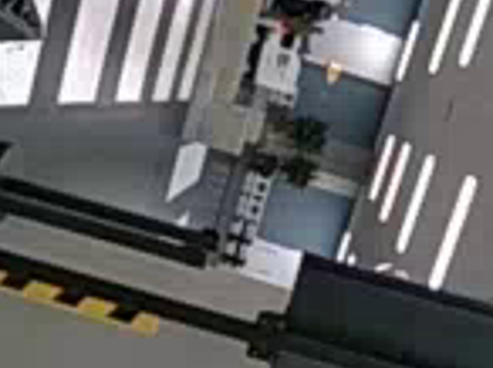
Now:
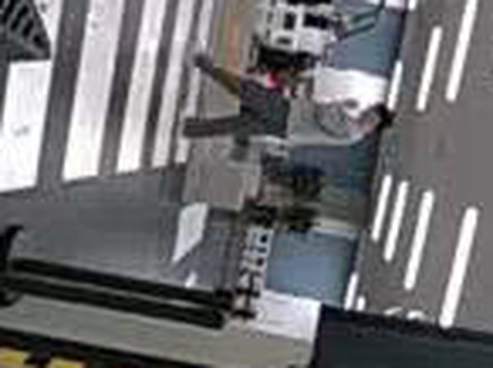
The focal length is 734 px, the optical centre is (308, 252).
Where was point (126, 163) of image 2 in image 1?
[126, 94]
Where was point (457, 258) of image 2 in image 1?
[451, 225]
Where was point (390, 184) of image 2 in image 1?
[393, 143]
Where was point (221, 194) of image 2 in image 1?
[222, 136]
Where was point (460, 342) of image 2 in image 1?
[440, 305]
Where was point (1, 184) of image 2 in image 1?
out of view
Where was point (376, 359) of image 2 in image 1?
[352, 313]
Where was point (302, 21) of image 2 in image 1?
out of view
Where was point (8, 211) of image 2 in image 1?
out of view
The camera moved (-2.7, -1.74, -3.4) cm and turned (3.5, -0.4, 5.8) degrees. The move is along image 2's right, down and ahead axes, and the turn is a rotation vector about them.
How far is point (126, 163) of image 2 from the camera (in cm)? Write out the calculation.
Same point in image 1: (126, 94)
Lens distortion: small
With the camera's turn undone = (126, 94) rotated by (-3.5, 0.4, -5.8) degrees = (121, 159)
Parallax in x = 121 − 126 = -5 px, too small to triangulate
Estimated depth ≈ 399.3 cm
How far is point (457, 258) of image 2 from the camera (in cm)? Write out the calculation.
Same point in image 1: (451, 225)
Lens distortion: small
With the camera's turn undone = (451, 225) rotated by (-3.5, 0.4, -5.8) degrees = (455, 255)
Parallax in y = 255 − 258 = -3 px, too small to triangulate
Estimated depth ≈ 622.8 cm
